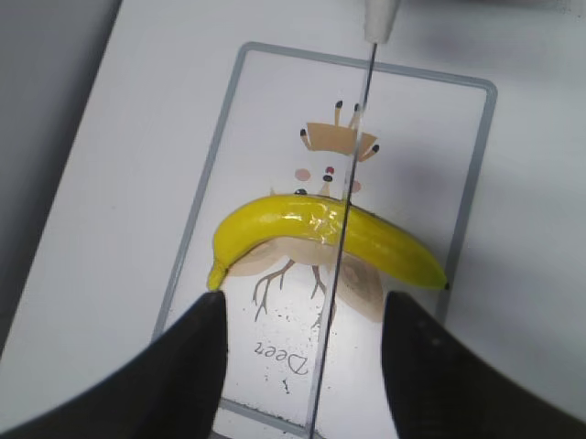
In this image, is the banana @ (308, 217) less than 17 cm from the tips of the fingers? nope
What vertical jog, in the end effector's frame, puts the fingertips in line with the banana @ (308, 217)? down 5.2 cm
